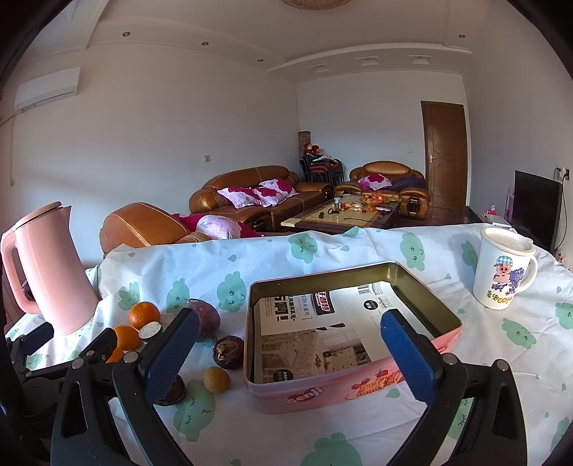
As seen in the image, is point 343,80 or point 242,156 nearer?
point 242,156

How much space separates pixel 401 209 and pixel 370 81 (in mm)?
2752

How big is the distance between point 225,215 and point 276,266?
1.924 m

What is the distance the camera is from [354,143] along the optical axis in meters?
3.924

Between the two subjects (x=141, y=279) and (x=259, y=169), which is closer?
(x=141, y=279)

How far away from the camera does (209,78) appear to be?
2.310 meters

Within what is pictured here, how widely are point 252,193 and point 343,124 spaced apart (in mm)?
2739

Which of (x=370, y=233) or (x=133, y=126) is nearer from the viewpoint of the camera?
(x=370, y=233)

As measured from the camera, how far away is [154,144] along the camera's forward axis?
1954mm

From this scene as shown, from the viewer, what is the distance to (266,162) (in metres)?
3.618

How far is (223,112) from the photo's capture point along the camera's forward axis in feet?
8.772

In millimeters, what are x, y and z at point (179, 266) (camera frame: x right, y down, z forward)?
(-182, 32, 331)

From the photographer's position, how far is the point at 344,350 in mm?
205

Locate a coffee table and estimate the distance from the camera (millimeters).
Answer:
[343, 215], 1799 millimeters

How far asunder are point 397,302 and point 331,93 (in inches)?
189.43

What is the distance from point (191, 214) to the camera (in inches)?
99.84

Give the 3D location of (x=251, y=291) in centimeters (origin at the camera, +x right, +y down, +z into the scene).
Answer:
(-4.4, 5.2, 25.5)

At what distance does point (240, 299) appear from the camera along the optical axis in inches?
11.91

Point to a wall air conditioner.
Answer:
[46, 89]
